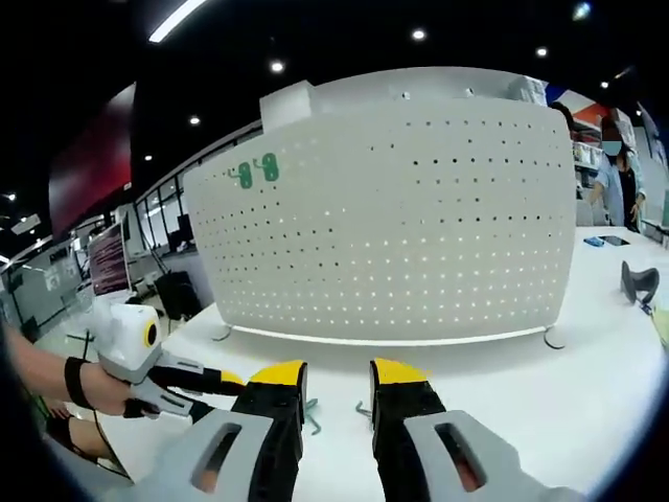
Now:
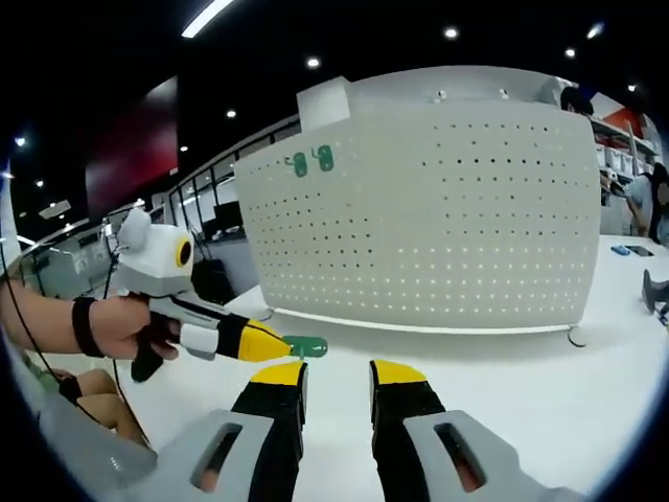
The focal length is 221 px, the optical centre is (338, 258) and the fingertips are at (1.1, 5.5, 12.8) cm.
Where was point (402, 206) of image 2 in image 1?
[365, 214]
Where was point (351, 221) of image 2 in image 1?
[314, 231]
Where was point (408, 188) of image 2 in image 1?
[369, 194]
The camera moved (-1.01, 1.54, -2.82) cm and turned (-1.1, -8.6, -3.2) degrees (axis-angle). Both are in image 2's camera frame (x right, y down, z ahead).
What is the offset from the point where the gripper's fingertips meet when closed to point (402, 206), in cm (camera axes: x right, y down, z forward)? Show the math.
Match in image 1: (365, 214)
Lens distortion: small
Corrected for the turn = (365, 214) rotated by (1.1, 8.6, 3.2) degrees = (402, 211)
Disparity in y = 211 - 206 = 5 px, too small to triangulate
Depth by eye ~ 31.3 cm
Right of the camera ~ 9.6 cm
Down from the camera ~ -7.7 cm
From the fingertips = (right, down, depth) - fingertips = (9.6, -7.7, 31.3) - (1.1, 5.5, 12.8) = (8.5, -13.2, 18.5) cm
If I closed now, would that point be between the fingertips? no
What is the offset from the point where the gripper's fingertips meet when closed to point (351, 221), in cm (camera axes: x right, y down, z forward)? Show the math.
Match in image 1: (314, 231)
Lens distortion: small
Corrected for the turn = (314, 231) rotated by (1.1, 8.6, 3.2) degrees = (349, 226)
Disparity in y = 226 - 221 = 5 px, too small to triangulate
Depth by eye ~ 36.1 cm
Right of the camera ~ 2.2 cm
Down from the camera ~ -6.2 cm
From the fingertips = (right, down, depth) - fingertips = (2.2, -6.2, 36.1) - (1.1, 5.5, 12.8) = (1.1, -11.7, 23.3) cm
If I closed now, would that point be between the fingertips? no
